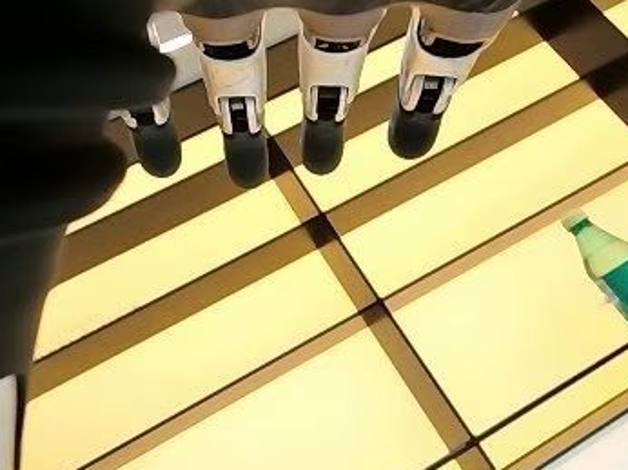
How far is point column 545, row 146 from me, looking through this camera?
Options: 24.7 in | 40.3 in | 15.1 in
40.3 in
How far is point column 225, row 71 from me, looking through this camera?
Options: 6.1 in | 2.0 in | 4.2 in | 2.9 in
6.1 in
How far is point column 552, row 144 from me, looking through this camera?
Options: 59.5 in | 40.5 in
40.5 in
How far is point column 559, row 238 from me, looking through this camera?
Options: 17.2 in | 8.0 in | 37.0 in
37.0 in
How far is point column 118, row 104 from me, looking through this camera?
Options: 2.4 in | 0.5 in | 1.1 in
2.4 in
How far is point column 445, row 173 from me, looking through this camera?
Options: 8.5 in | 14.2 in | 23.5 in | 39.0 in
39.0 in
